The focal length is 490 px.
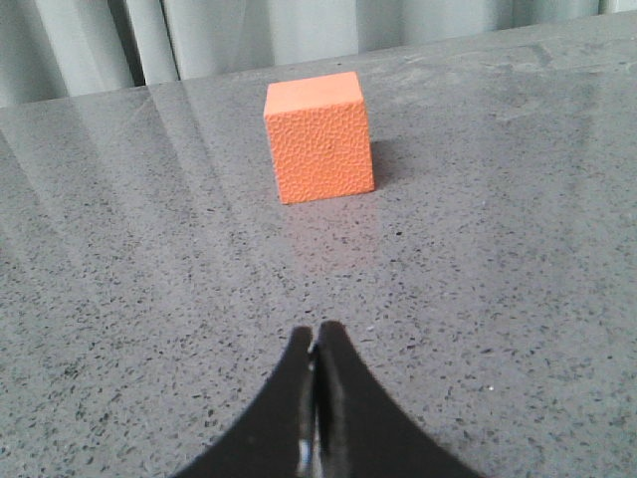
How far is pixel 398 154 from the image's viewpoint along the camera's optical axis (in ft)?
1.149

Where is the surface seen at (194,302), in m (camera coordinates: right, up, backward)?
(-0.059, -0.037, -0.240)

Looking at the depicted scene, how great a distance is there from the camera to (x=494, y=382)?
177 millimetres

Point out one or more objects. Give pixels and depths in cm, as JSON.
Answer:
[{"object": "orange cube", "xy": [319, 137], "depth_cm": 28.9}]

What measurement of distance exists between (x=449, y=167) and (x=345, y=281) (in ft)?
0.426

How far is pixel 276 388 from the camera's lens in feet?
0.274

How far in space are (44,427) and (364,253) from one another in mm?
158

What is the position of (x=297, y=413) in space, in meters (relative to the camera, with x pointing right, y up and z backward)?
(-0.003, -0.029, -0.076)

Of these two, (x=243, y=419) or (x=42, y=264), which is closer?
(x=243, y=419)

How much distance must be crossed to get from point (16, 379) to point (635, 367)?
0.245 meters

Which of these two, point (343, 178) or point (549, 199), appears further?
point (343, 178)

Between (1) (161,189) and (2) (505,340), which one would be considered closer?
(2) (505,340)

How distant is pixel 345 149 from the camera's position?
293 mm

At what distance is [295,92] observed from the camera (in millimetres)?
309

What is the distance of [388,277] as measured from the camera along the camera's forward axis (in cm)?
23.5

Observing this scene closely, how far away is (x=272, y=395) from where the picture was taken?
8.1 centimetres

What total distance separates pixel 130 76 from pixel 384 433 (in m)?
0.661

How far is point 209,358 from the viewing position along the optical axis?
206 mm
